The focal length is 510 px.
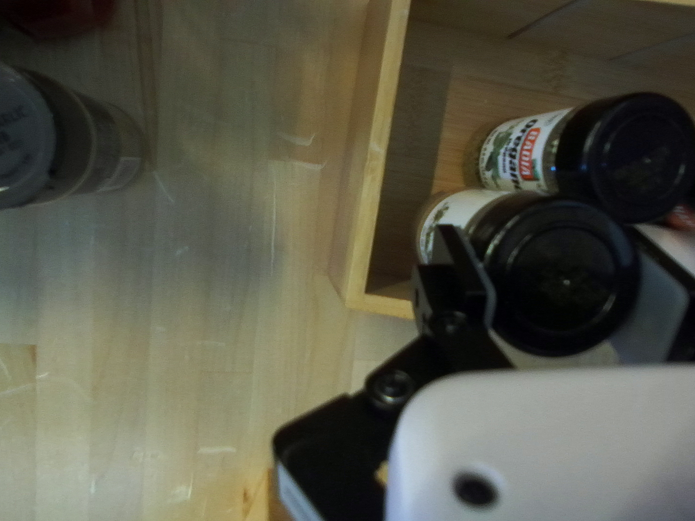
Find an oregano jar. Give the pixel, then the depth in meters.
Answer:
(513, 153), 0.223 meters

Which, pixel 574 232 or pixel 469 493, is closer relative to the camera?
pixel 469 493

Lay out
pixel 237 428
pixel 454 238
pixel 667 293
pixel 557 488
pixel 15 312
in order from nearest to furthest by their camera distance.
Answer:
1. pixel 557 488
2. pixel 667 293
3. pixel 454 238
4. pixel 15 312
5. pixel 237 428

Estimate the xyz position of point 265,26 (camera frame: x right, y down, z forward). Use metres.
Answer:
(-0.042, -0.119, 0.253)

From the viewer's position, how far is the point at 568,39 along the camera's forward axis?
25.4 centimetres

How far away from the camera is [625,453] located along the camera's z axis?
0.243ft

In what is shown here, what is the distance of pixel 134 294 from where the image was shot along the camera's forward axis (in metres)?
0.265

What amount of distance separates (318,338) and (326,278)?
0.035 m

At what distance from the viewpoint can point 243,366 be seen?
0.282 m

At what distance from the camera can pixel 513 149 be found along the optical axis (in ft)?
0.732

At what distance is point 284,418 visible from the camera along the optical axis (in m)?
0.292

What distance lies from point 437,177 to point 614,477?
0.711 ft

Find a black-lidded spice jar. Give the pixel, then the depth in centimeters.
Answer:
(564, 274), 13.6 centimeters

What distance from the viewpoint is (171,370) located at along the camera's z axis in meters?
0.276

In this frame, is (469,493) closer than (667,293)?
Yes

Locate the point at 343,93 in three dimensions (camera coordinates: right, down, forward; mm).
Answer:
(-2, -88, 266)

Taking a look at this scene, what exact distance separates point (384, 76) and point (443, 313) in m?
0.120

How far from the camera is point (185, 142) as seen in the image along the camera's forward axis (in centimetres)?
25.6

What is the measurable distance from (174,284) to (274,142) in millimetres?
92
